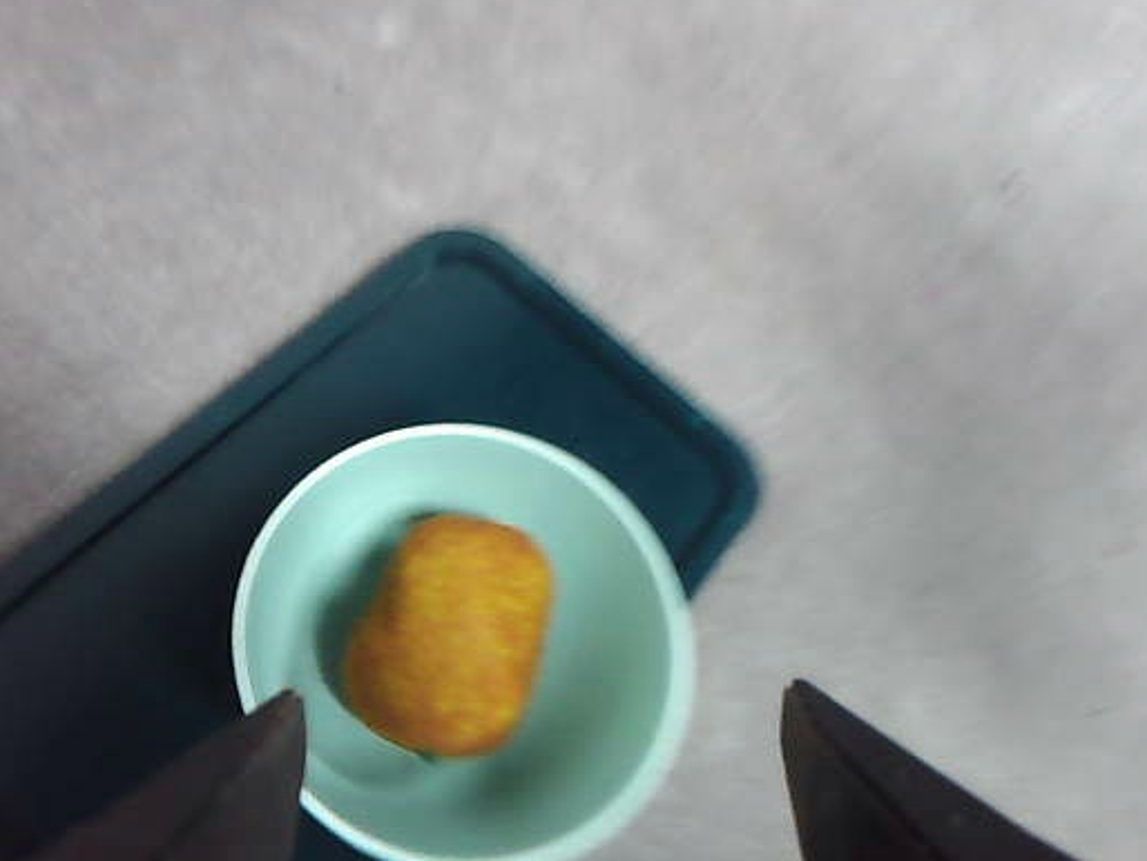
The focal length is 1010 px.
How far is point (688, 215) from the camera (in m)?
0.436
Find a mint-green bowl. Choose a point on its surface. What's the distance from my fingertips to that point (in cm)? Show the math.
Where the fingertips would meet: pixel (556, 715), depth: about 12.3 cm
Mint-green bowl: pixel (518, 810), depth: about 27.9 cm
Forward = object depth - fingertip depth = 27.9 - 12.3 = 15.6 cm
Right of the fingertips: about -0.9 cm
Down from the fingertips: about 6.4 cm
Straight-line distance = sqrt(forward^2 + right^2 + down^2) = sqrt(15.6^2 + (-0.9)^2 + 6.4^2) = 16.9 cm
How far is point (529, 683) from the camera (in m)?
0.286
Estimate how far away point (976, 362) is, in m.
0.445
